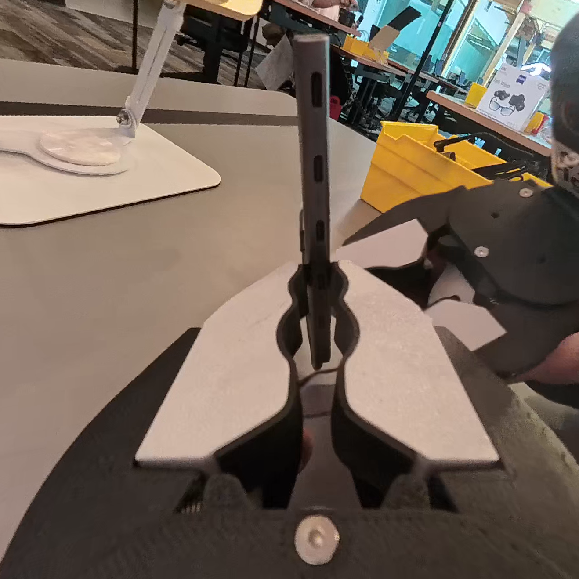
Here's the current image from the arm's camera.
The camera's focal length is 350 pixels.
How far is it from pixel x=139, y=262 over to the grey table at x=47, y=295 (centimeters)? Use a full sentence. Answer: Measured point to point, pixel x=139, y=262 and the grey table at x=47, y=295 are 6.2 centimetres apart.
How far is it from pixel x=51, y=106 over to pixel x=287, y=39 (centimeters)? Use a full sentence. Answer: Measured point to point, pixel x=51, y=106 and pixel x=287, y=39 are 347.9 centimetres apart.
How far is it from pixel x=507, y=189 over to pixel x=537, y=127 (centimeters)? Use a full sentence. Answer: Measured point to point, pixel x=507, y=189 and pixel x=537, y=127 are 229.2 centimetres apart.
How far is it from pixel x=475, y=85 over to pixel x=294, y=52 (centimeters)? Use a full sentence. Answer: Measured point to point, pixel x=475, y=85 and pixel x=294, y=52 are 240.8 centimetres apart.
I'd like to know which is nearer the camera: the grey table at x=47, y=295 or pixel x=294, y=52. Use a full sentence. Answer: In the comparison between the grey table at x=47, y=295 and pixel x=294, y=52, the closer to the camera is pixel x=294, y=52.
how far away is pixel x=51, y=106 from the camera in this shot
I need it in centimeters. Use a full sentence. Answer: Pixel x=51, y=106 sits 42.1 centimetres from the camera.
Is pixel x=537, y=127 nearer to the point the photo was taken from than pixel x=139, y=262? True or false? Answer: False
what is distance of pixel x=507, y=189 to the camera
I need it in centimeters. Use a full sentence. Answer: The camera is separated from pixel x=507, y=189 by 16.6 centimetres.
